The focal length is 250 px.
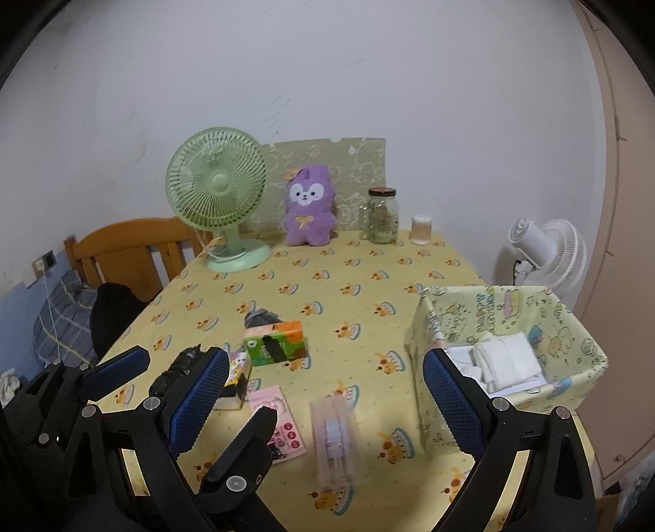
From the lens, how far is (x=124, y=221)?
72.4cm

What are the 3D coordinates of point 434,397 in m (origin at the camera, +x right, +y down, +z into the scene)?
(0.047, 0.051, 0.094)

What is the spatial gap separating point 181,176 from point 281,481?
1.647 feet

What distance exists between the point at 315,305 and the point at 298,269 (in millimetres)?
146

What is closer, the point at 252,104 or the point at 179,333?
the point at 179,333

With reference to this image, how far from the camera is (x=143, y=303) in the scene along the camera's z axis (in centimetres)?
85.2

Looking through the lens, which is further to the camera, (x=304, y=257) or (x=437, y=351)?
(x=304, y=257)

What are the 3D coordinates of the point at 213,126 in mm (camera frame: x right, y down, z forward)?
(-334, -461, 596)

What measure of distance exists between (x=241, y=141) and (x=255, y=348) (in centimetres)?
38.6

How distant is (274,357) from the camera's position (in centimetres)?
30.2

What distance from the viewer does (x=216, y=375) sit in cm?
9.6

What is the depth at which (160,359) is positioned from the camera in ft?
1.021

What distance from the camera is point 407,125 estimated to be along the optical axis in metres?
0.585

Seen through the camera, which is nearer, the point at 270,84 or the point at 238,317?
the point at 238,317

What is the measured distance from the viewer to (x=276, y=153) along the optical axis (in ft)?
2.116

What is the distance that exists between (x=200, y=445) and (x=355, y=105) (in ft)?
2.561

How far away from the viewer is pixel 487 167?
0.613 m
